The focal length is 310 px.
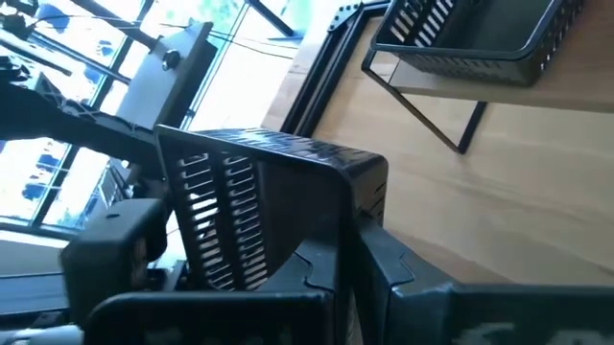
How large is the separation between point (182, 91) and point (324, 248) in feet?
2.789

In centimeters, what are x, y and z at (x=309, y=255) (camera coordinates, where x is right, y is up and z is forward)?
(-0.1, -1.9, 7.3)

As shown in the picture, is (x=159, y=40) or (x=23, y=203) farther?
(x=23, y=203)

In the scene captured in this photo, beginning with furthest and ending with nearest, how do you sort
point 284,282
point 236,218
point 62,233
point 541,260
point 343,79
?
point 62,233 > point 343,79 > point 541,260 > point 236,218 > point 284,282

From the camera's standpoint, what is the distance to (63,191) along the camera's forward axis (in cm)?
257.3

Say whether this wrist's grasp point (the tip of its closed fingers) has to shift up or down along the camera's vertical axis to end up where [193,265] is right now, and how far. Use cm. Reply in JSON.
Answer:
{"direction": "down", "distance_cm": 2.8}

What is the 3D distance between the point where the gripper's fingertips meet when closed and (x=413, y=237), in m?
0.290

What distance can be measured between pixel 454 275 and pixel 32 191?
125.53 inches

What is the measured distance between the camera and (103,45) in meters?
2.470

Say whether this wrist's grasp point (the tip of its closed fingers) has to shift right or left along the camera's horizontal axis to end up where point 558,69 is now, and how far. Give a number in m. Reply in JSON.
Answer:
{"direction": "right", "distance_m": 0.140}

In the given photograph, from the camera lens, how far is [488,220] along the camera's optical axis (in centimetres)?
32.1

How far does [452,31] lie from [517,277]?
229 millimetres

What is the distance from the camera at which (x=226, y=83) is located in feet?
8.550

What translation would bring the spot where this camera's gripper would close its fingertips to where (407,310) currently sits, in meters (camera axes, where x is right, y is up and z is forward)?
(0.006, -0.006, -0.055)

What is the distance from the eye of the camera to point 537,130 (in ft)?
1.050

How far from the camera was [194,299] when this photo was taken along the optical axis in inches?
1.36

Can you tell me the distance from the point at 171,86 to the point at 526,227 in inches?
32.11

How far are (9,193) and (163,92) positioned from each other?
2496mm

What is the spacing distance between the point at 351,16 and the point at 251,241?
55.4cm

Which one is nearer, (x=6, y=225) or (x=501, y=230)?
(x=501, y=230)

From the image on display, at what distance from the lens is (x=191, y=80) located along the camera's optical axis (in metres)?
0.828

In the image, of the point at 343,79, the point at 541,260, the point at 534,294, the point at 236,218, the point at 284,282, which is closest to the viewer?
the point at 534,294

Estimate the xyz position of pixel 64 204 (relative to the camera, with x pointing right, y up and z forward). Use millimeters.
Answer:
(-2097, -261, 2602)

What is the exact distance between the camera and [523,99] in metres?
0.200

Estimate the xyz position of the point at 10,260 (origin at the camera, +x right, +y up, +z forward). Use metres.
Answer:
(-2.276, -0.650, 2.319)

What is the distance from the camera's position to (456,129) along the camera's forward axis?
0.383 metres

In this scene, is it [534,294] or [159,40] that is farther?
[159,40]
